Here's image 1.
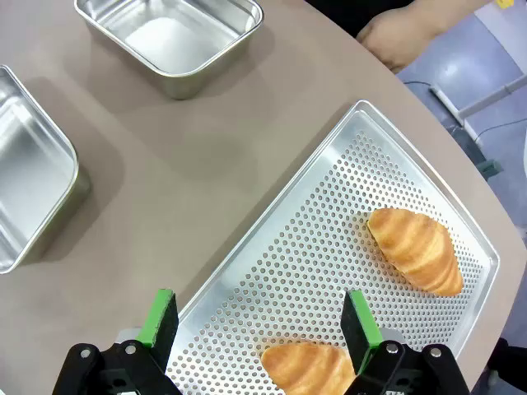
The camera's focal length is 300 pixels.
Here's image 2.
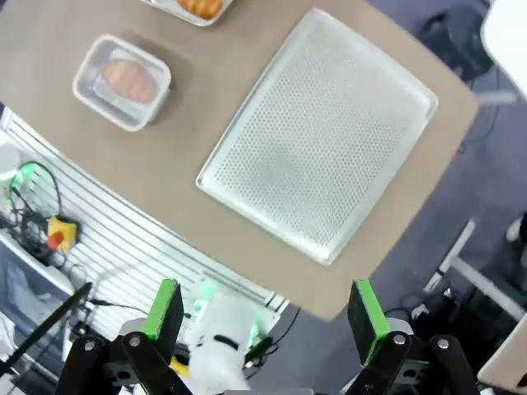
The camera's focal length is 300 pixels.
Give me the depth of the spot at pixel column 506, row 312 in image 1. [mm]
330mm
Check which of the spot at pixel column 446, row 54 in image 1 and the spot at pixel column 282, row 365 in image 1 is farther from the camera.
the spot at pixel column 446, row 54 in image 1
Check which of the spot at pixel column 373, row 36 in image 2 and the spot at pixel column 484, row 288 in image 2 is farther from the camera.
the spot at pixel column 484, row 288 in image 2
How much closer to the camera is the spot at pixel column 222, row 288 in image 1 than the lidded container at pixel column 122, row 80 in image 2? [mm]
217mm
